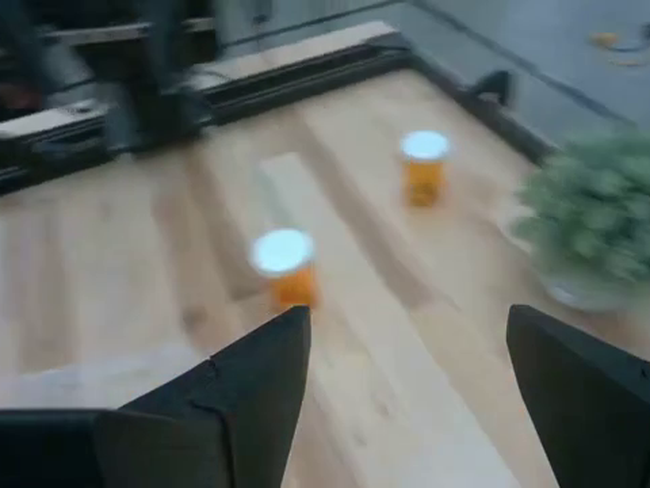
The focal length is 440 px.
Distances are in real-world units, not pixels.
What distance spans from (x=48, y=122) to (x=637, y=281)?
0.710 meters

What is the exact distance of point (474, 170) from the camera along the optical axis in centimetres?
48.2

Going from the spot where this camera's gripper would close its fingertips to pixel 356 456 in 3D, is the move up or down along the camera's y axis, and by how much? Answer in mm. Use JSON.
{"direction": "down", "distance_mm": 127}

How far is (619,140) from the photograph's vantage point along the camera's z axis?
277 millimetres

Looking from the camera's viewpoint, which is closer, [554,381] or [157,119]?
[554,381]

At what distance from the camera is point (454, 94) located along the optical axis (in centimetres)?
57.7

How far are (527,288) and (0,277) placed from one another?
0.506 meters

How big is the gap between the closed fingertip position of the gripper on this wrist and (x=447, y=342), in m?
0.260

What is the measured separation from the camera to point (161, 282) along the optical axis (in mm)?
434

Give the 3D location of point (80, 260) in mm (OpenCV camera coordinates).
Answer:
(-244, 17, 468)

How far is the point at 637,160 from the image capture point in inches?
10.48

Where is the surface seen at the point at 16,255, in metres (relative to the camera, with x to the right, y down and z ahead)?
(-0.315, 0.012, 0.485)

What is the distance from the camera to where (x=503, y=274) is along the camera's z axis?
15.11 inches

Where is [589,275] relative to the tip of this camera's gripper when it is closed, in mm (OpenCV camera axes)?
(159, 2, 175)

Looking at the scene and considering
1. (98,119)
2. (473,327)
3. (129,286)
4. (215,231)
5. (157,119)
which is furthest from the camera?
(98,119)

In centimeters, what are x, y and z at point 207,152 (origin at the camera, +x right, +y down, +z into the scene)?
(-14.4, -11.4, 56.7)

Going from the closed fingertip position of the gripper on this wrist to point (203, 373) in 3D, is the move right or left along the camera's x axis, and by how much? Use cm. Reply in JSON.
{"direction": "left", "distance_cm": 4.1}

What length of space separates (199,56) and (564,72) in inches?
99.65

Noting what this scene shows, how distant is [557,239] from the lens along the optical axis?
294 mm

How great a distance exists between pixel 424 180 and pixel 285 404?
37.6cm

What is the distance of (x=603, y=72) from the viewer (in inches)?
89.62

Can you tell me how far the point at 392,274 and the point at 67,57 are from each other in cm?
31.2

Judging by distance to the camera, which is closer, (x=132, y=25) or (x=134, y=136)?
(x=132, y=25)

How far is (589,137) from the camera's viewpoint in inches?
11.41

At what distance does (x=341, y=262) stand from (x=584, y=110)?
2237 millimetres

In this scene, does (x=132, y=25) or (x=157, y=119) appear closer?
(x=132, y=25)

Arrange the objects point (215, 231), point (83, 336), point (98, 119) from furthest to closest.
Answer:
point (98, 119) > point (215, 231) > point (83, 336)
